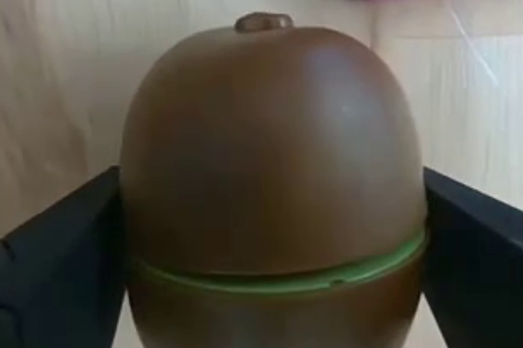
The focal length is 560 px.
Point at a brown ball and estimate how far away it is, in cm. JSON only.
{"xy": [272, 167], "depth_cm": 7.7}
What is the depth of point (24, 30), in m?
0.113
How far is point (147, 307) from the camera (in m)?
0.086
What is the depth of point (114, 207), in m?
0.088
